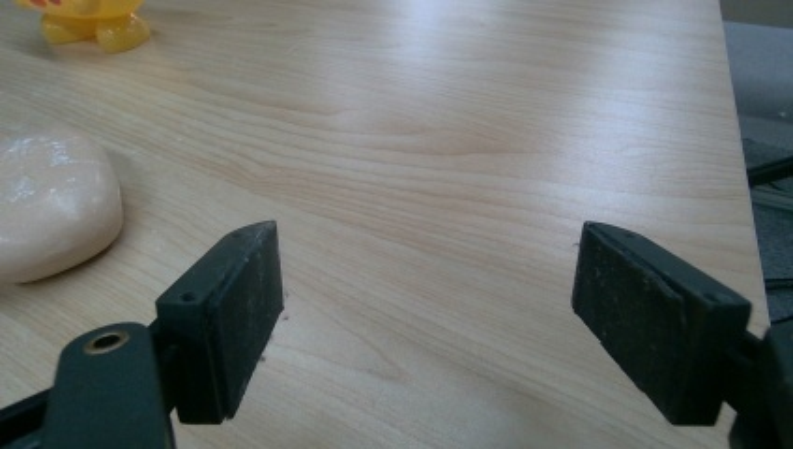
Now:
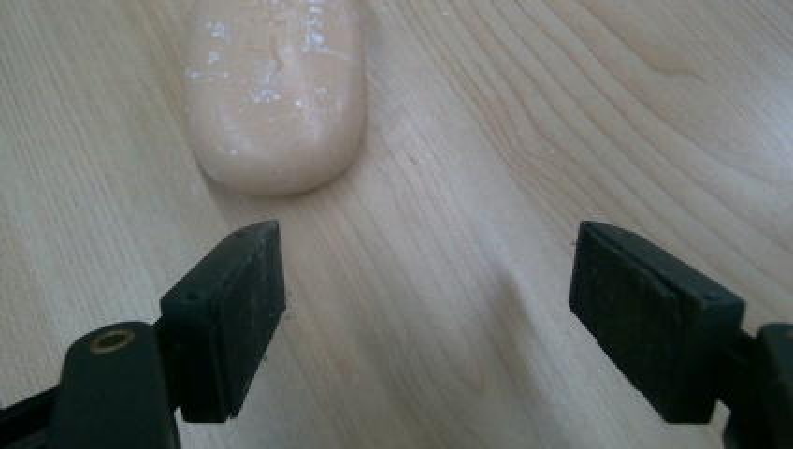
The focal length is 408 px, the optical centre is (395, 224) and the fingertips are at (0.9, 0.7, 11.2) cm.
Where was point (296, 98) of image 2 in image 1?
[50, 187]
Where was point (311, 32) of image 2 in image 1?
[57, 156]
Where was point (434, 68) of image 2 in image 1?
[178, 164]
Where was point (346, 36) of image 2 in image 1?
[90, 152]
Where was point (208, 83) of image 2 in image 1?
out of view
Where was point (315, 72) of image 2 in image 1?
[64, 172]
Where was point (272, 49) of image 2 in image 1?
[24, 172]
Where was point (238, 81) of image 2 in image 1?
out of view
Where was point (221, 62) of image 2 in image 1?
out of view
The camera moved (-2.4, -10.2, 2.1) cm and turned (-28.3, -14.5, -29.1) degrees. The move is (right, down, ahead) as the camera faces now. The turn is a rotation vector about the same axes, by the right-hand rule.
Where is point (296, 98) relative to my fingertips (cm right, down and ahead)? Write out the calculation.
Same point in image 1: (50, 187)
Lens distortion: small
Corrected for the turn = (50, 187) rotated by (28.3, 14.5, 29.1) degrees = (245, -183)
Shift in y = -183 − 98 = -281 px
Pixels from centre = -183 − 224 = -407 px
Depth = (focal length × move down − pixels from centre × move ahead) / shift = (408 × (-10.2) − (-407) × 2.1) / (-281) = (-4161.6 − (-854.7)) / (-281) = -3306.9 / (-281) = 11.8 cm
Right of the camera = (x − centre x) × depth / focal length = (296 − 395) × 11.8 / 408 = -2.9 cm
Down from the camera = (y − centre y) × depth / focal length = (98 − 224) × 11.8 / 408 = -3.6 cm
Offset = (right, down, depth) − fingertips = (-2.9, -3.6, 11.8) − (0.9, 0.7, 11.2) = (-3.8, -4.3, 0.6) cm
Would closing now pinch that exact spot? no
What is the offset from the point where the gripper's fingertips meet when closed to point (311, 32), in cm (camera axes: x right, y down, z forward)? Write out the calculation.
Same point in image 1: (57, 156)
Lens distortion: small
Corrected for the turn = (57, 156) rotated by (28.3, 14.5, 29.1) degrees = (260, -225)
Shift in y = -225 − 32 = -257 px
Pixels from centre = -225 − 224 = -449 px
Depth = (focal length × move down − pixels from centre × move ahead) / shift = (408 × (-10.2) − (-449) × 2.1) / (-257) = (-4161.6 − (-942.9)) / (-257) = -3218.7 / (-257) = 12.5 cm
Right of the camera = (x − centre x) × depth / focal length = (311 − 395) × 12.5 / 408 = -2.6 cm
Down from the camera = (y − centre y) × depth / focal length = (32 − 224) × 12.5 / 408 = -5.9 cm
Offset = (right, down, depth) − fingertips = (-2.6, -5.9, 12.5) − (0.9, 0.7, 11.2) = (-3.5, -6.6, 1.3) cm
Would closing now pinch that exact spot? no
